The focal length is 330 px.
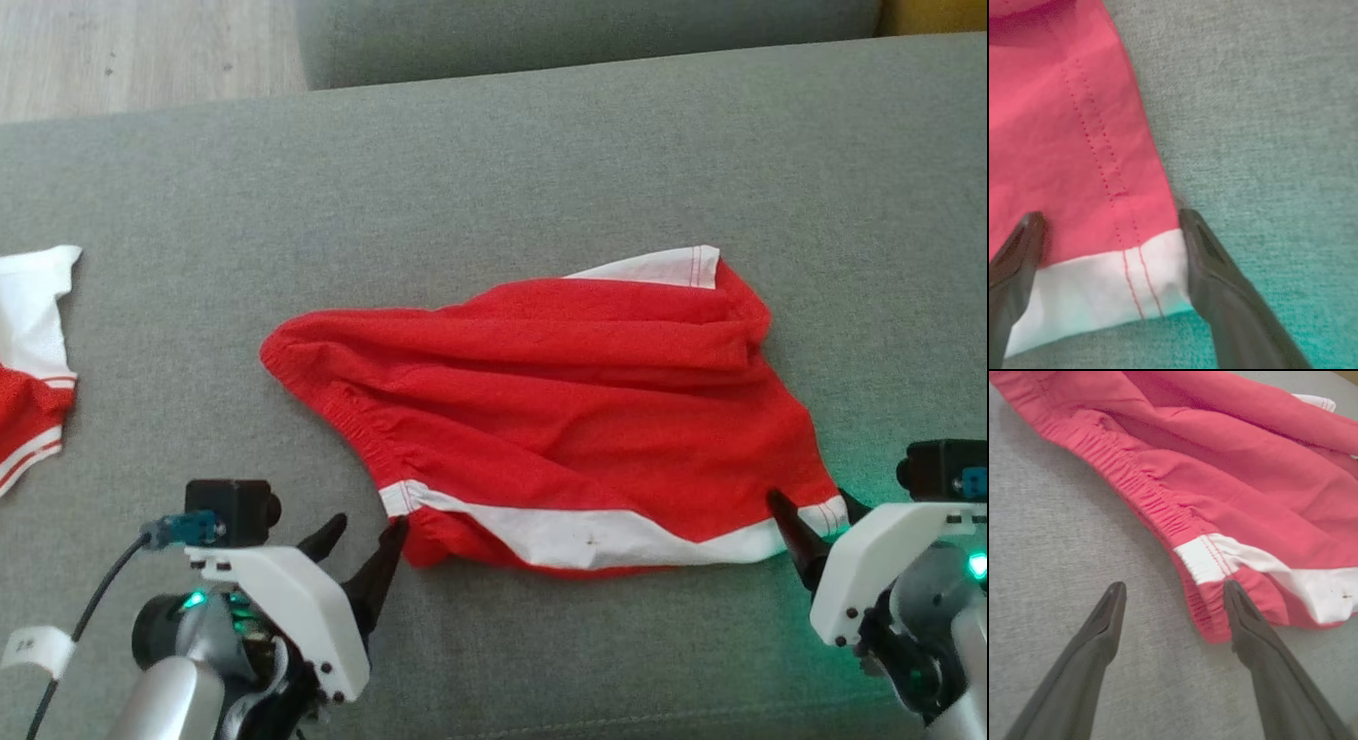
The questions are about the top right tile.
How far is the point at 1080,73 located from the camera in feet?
0.336

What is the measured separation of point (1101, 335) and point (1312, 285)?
0.061m

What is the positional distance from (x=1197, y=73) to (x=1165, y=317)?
0.077m

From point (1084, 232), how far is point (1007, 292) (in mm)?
31

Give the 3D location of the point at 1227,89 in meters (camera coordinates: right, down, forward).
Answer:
(0.017, -0.030, 0.111)

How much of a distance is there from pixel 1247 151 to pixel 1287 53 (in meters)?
0.035

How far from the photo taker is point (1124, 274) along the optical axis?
9.3 cm

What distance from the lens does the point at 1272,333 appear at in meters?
0.069

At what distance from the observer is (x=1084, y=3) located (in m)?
0.116

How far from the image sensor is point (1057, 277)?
0.094 metres

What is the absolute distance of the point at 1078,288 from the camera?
9.3 centimetres

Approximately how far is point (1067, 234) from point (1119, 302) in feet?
0.087

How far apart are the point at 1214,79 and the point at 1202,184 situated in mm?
35

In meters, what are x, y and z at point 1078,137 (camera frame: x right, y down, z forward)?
(-0.030, -0.015, 0.102)

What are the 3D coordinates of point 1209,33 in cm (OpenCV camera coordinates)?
(1.2, -5.1, 11.7)

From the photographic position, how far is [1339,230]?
3.91 inches

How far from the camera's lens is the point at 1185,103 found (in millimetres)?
111

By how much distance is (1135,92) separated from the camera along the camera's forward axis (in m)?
0.105
